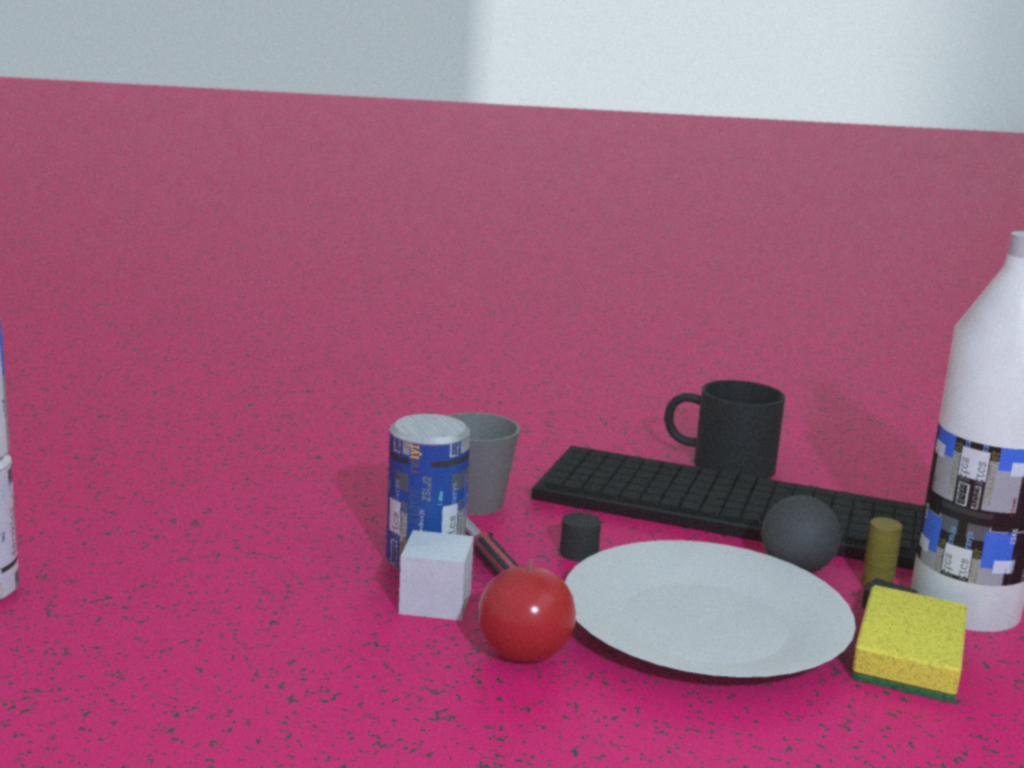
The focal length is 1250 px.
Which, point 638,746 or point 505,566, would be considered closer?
point 638,746

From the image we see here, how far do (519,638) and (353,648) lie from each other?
12.7cm

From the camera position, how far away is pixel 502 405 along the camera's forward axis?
146.9cm

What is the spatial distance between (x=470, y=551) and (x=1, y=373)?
37.4cm

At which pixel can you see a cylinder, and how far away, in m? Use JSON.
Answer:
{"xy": [579, 536], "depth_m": 1.068}

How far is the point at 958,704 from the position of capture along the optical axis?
2.909 feet

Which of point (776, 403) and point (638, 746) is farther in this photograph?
point (776, 403)

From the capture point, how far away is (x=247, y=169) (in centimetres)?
314.4

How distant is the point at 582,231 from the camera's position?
101.68 inches

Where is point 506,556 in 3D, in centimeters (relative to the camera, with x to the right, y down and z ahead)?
(-0.5, 14.3, 103.5)

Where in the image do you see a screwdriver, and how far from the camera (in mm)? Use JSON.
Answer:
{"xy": [490, 549], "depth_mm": 1049}

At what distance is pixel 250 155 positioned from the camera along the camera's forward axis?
11.130 feet

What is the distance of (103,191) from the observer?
2715 mm

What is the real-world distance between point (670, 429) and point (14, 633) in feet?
2.251

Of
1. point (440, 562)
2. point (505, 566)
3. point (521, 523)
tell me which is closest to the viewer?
point (440, 562)

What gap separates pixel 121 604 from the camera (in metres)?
0.957

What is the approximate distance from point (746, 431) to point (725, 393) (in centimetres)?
8.3

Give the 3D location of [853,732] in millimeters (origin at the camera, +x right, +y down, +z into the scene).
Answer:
(231, 236, 845)

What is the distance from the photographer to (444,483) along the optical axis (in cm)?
100.6
